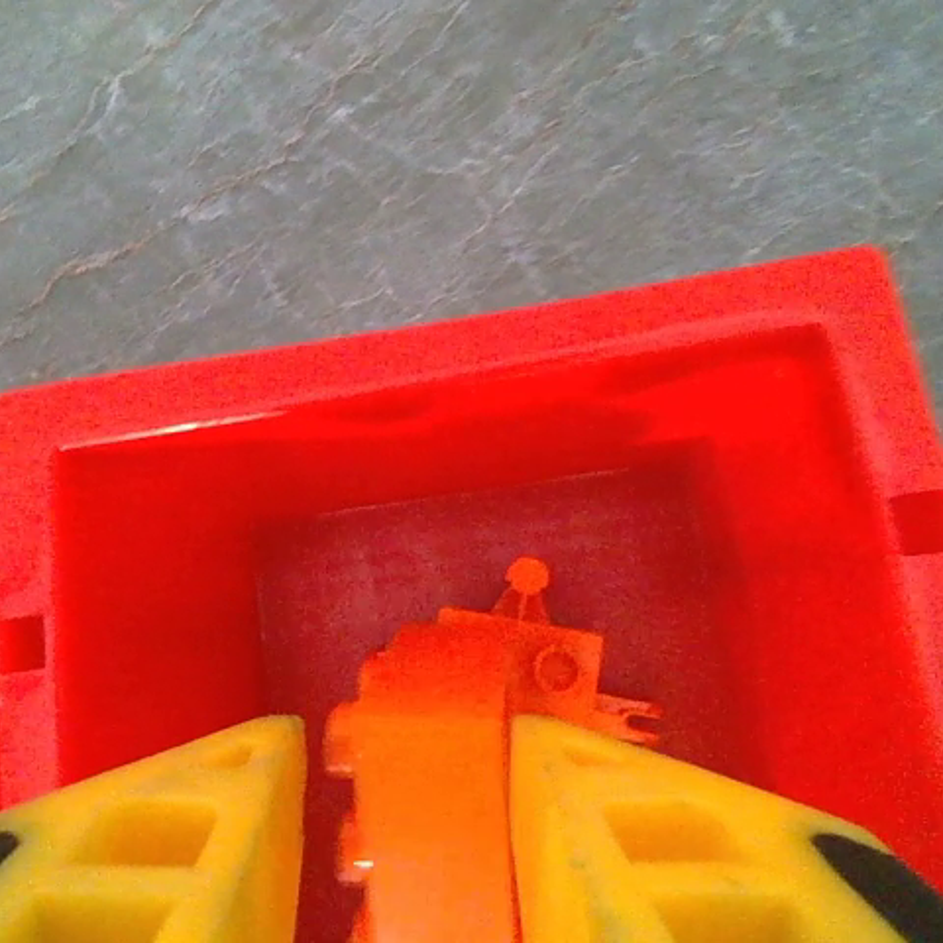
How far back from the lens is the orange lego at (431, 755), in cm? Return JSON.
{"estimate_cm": 9.4}

